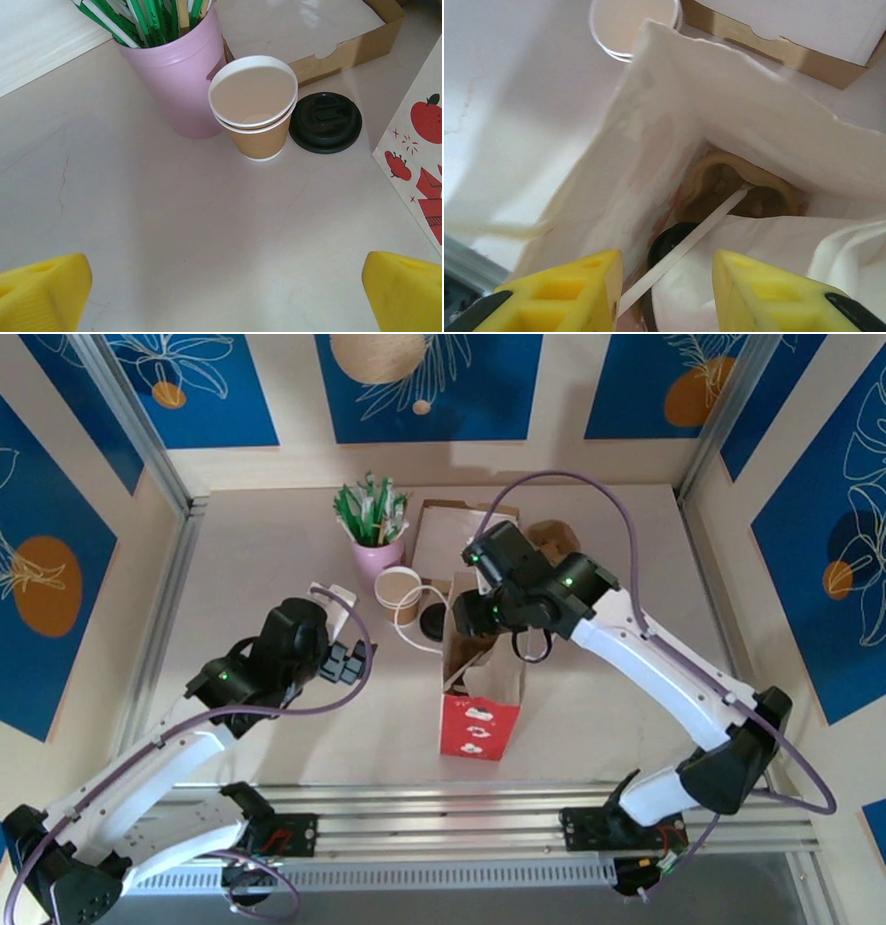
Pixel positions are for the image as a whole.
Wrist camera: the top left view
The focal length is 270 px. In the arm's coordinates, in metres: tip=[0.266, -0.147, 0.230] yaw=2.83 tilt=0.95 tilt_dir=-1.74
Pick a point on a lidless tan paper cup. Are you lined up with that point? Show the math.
Lidless tan paper cup: at (254, 104)
Going straight down, the gripper lands at: (266, 295)
Offset right in the picture ≈ 0.007 m, after correcting for the viewing angle (in raw pixels, the point is left of the landing spot)
Offset up in the picture ≈ 0.183 m
Picture right, in the arm's axes = (cos(yaw), sin(yaw)) = (cos(2.83), sin(2.83)) = (-0.952, 0.307)
Picture up, in the arm's axes = (-sin(yaw), cos(yaw)) = (-0.307, -0.952)
Move = offset right × picture right + offset up × picture up = 0.007 × (-0.952, 0.307) + 0.183 × (-0.307, -0.952) = (-0.063, -0.172) m
Goal = tip + move = (0.266, -0.147) + (-0.063, -0.172) = (0.203, -0.319) m
Distance to move = √((-0.063)² + (-0.172)²) = 0.183 m
Lined up (within 0.02 m)? 0.183 ≥ 0.02, so no
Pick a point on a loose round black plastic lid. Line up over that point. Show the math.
Loose round black plastic lid: at (325, 122)
Going straight down, the gripper lands at: (266, 295)
Offset right in the picture ≈ 0.088 m
Offset up in the picture ≈ 0.188 m
Picture right, in the arm's axes = (cos(yaw), sin(yaw)) = (cos(2.83), sin(2.83)) = (-0.952, 0.307)
Picture up, in the arm's axes = (-sin(yaw), cos(yaw)) = (-0.307, -0.952)
Move = offset right × picture right + offset up × picture up = 0.088 × (-0.952, 0.307) + 0.188 × (-0.307, -0.952) = (-0.141, -0.152) m
Goal = tip + move = (0.266, -0.147) + (-0.141, -0.152) = (0.125, -0.299) m
Distance to move = √((-0.141)² + (-0.152)²) = 0.207 m
Lined up to begin with (within 0.02 m)? 0.207 ≥ 0.02, so no
